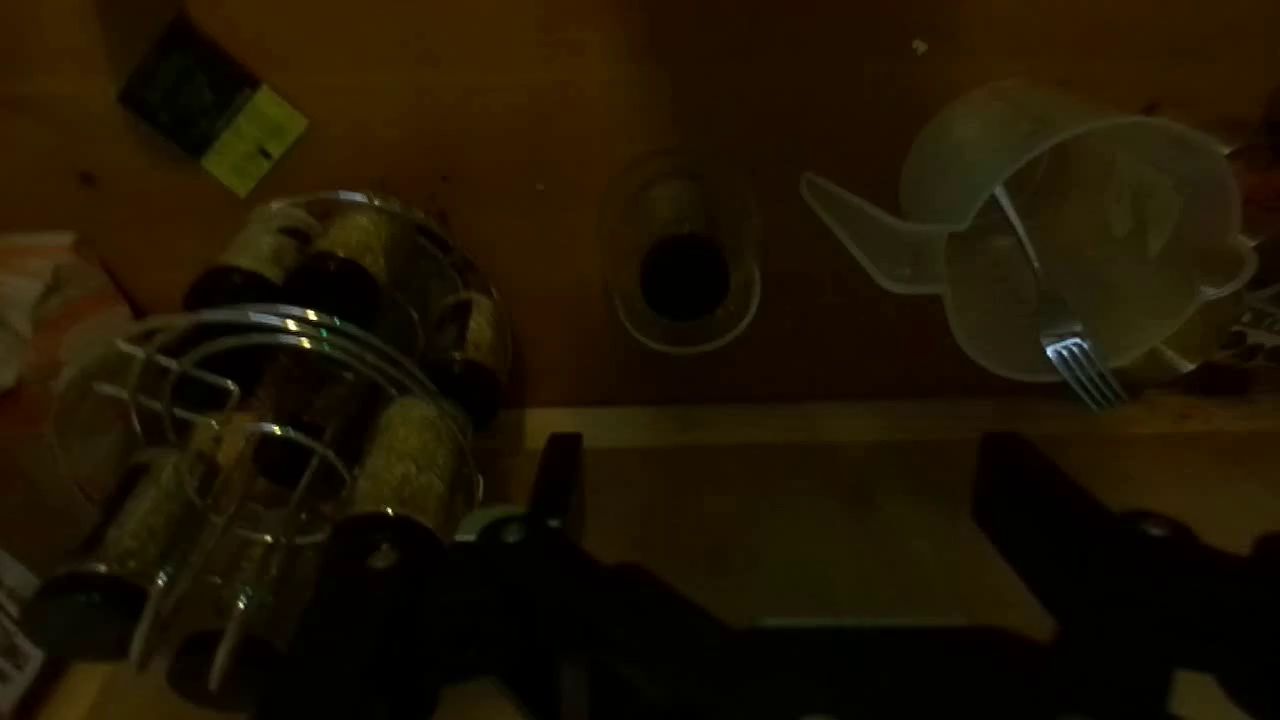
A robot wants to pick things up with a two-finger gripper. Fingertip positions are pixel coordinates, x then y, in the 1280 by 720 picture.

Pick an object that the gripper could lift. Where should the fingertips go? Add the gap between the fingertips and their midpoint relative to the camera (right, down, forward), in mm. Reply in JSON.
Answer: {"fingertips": [[599, 282], [768, 257]], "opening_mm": 90, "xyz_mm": [20, -50, 389]}

